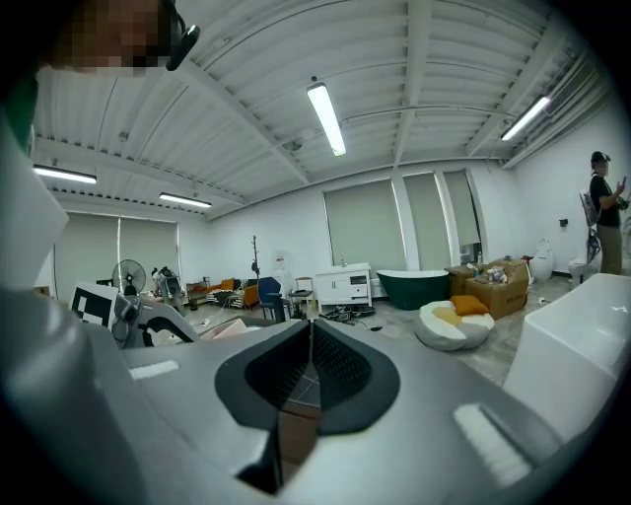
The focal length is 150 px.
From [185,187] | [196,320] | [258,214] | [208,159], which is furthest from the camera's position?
[258,214]

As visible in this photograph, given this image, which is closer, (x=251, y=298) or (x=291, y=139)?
(x=291, y=139)

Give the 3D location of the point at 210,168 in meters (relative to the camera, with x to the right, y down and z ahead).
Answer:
(-1.769, -1.396, 2.141)

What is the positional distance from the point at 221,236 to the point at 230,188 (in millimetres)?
1810

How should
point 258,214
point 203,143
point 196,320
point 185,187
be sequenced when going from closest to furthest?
point 203,143 < point 185,187 < point 196,320 < point 258,214

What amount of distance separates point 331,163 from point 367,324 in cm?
291.1

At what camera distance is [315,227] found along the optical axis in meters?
3.27

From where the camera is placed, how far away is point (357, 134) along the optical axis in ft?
6.36

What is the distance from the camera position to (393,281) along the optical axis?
2174mm

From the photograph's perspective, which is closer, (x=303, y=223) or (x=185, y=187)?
(x=185, y=187)

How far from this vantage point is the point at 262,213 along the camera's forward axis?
12.205 ft

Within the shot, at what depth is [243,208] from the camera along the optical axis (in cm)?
394.3

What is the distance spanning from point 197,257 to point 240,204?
7.471 ft

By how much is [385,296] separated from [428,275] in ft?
3.09

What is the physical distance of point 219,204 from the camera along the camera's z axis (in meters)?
3.86

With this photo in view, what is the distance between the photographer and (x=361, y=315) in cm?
227.3

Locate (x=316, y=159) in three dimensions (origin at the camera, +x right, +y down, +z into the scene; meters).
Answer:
(0.103, -1.640, 2.528)

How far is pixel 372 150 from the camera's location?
2349 millimetres

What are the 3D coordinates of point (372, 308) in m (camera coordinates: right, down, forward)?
(1.028, 1.025, 2.320)

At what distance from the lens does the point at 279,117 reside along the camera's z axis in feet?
4.90

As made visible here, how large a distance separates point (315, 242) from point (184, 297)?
158.93 inches

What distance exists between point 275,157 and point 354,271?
2.41m

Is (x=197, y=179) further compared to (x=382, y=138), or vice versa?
(x=197, y=179)
